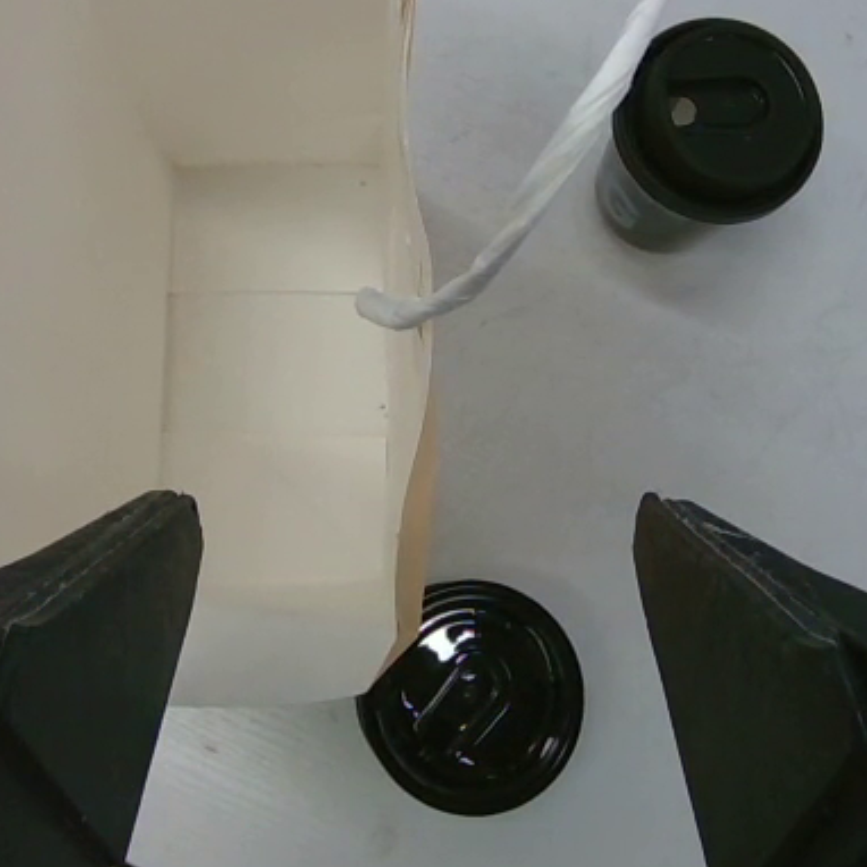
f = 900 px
Prompt: how far forward must the claw go to be level with the black lid at pixel <475, 718>
(Unit: cm) A rough figure will do. Number only.
Response: 4

Prompt: how far ahead along the gripper direction is the paper bag at pixel <62, 332>
(Unit: cm) A rough figure will do. Number only.
Response: 11

Prompt: need to line the fingers up with the paper bag at pixel <62, 332>, which way, left or right?
Response: left

Prompt: The black lid at pixel <475, 718> sideways from the fingers: how far? (Unit: cm) A rough figure will do. Number only. Use signs: + is right.
Response: +3

